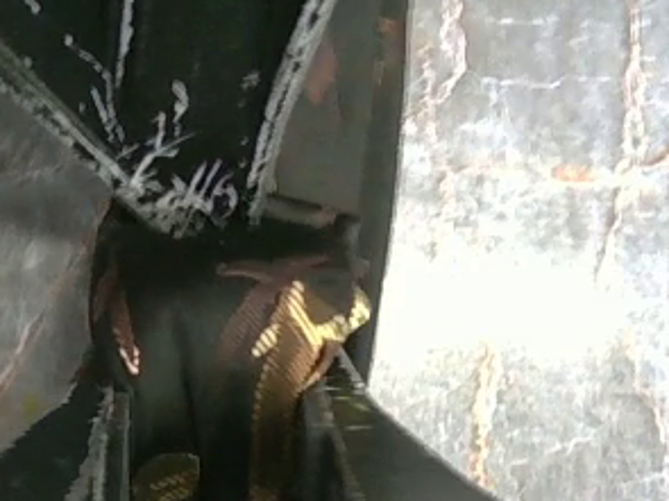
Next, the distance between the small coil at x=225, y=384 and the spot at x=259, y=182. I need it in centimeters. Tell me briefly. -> Approximately 2.9 cm.
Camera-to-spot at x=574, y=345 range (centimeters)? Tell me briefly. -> Close to 17.8 cm.
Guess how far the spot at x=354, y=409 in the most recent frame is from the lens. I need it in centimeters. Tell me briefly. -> Looks like 11.4 cm.
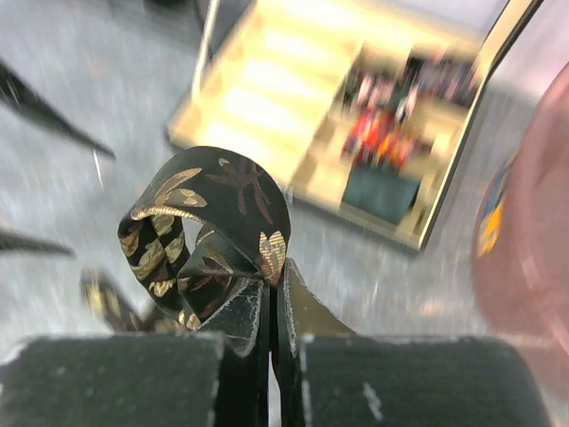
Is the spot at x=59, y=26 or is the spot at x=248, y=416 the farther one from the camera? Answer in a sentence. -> My answer is the spot at x=59, y=26.
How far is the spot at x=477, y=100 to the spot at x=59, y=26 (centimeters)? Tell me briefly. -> Around 64.6 cm.
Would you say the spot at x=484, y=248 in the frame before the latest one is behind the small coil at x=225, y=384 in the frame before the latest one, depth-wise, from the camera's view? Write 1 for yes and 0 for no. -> 1
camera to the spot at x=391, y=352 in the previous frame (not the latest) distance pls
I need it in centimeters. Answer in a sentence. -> The camera is 16.8 cm from the spot at x=391, y=352 in the previous frame (not the latest).
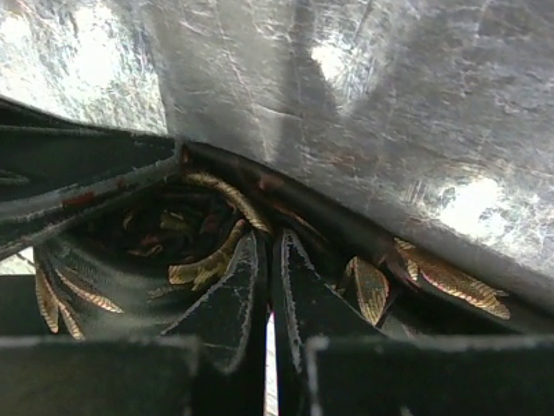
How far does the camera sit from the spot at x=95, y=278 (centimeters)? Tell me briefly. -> Depth: 14.6 cm.
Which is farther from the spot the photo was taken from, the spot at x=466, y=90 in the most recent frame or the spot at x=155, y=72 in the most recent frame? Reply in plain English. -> The spot at x=155, y=72 in the most recent frame, I'd say.
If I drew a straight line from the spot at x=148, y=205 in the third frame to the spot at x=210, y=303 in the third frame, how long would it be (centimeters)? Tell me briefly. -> approx 7.2 cm
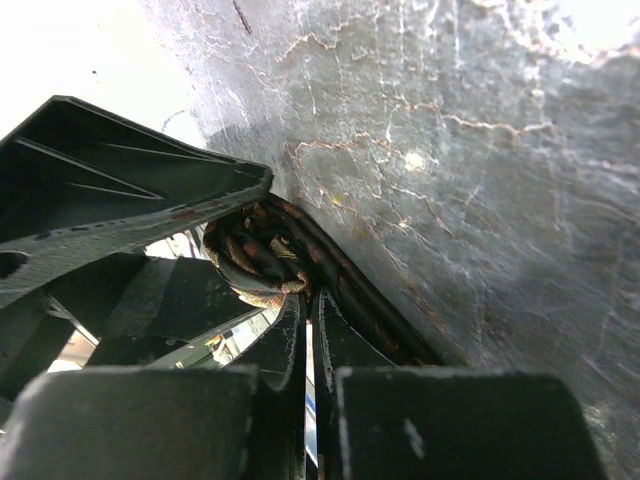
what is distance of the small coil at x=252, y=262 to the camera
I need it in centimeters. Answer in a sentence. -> It's about 14.5 cm away.
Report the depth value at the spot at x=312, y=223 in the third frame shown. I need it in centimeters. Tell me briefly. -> Approximately 14.1 cm.
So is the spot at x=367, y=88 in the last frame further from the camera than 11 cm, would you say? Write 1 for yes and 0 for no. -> 0
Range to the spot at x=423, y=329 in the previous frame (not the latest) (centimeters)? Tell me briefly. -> Roughly 13.3 cm from the viewpoint.
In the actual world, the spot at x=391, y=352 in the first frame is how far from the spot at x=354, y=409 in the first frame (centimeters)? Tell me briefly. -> ~5.4 cm
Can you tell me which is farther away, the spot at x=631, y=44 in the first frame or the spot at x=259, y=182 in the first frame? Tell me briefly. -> The spot at x=631, y=44 in the first frame.
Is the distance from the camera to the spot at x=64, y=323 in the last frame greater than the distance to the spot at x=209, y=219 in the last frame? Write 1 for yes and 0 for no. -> 1
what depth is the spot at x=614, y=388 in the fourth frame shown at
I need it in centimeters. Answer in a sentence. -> It's roughly 6.4 cm from the lens.
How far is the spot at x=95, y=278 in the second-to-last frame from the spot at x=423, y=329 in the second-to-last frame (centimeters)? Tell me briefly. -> Approximately 8.6 cm.
